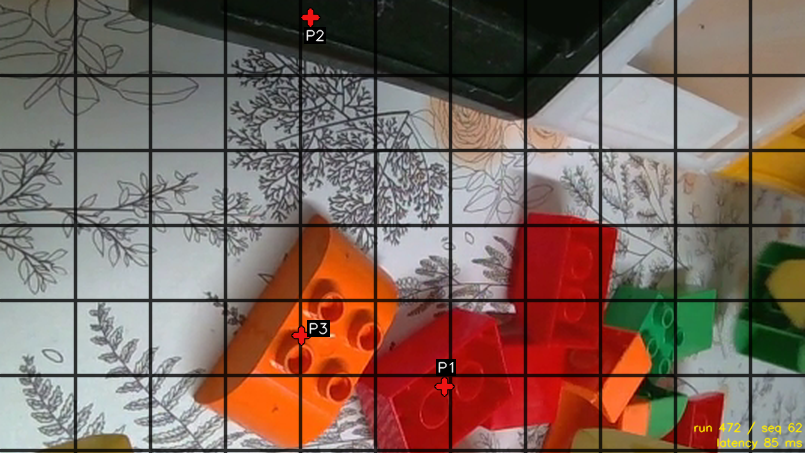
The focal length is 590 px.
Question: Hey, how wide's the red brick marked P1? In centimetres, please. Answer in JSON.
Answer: {"estimate_cm": 3.7}

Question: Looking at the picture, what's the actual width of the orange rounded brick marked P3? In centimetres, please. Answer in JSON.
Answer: {"estimate_cm": 3.6}

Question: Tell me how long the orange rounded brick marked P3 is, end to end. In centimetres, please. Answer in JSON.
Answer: {"estimate_cm": 5.8}

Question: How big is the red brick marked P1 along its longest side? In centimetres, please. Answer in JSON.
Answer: {"estimate_cm": 5.5}

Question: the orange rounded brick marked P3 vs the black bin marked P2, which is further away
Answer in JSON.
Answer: {"estimate": "orange rounded brick"}

